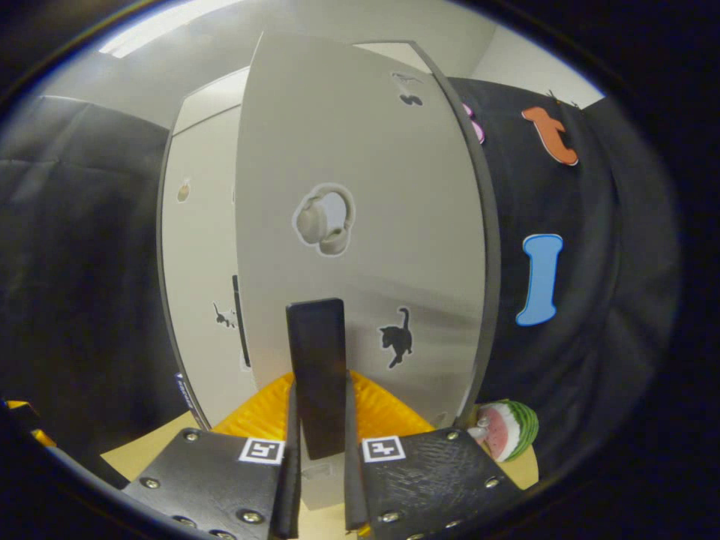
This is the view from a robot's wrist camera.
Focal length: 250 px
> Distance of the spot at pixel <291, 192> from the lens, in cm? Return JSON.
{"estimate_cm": 15.8}
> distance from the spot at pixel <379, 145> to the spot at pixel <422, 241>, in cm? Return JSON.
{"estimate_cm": 9.8}
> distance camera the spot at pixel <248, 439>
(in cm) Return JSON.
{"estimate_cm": 6.1}
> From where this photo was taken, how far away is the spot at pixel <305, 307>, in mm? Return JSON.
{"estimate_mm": 127}
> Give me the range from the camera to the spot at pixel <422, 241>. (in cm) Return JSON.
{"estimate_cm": 19.1}
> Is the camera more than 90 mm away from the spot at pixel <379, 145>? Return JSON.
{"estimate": true}
